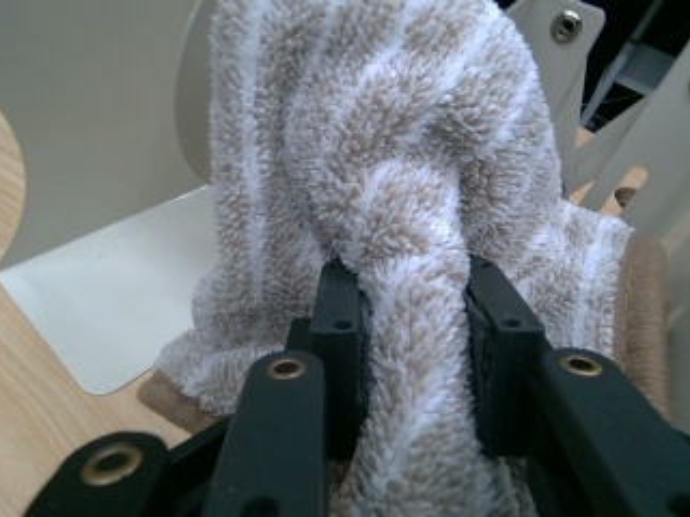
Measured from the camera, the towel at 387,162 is 0.089 m away.
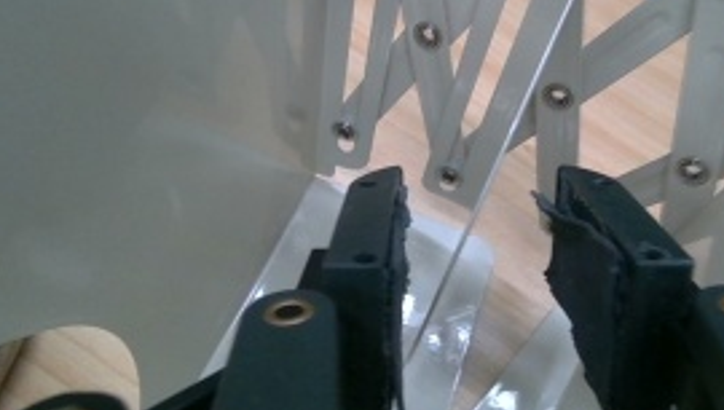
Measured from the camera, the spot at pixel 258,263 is 0.227 m away.
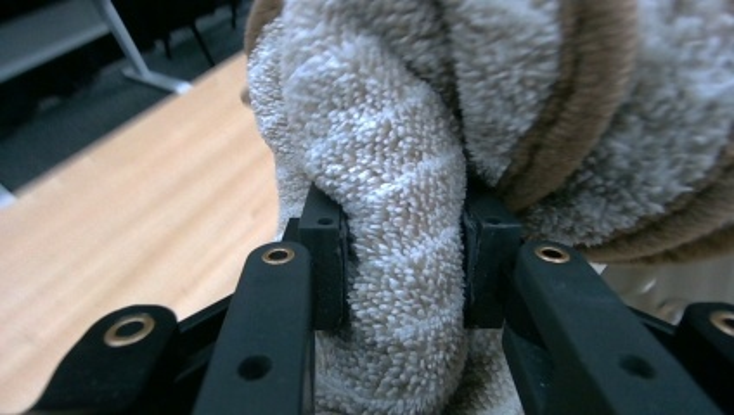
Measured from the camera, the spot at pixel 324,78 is 0.078 m away.
